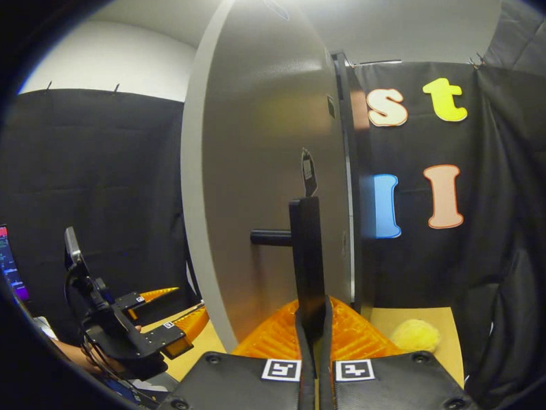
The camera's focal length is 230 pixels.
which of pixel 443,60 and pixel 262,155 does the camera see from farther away pixel 443,60
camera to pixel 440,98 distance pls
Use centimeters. 67
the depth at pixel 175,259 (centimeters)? 123
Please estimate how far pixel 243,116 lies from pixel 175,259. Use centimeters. 134
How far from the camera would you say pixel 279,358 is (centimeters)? 7
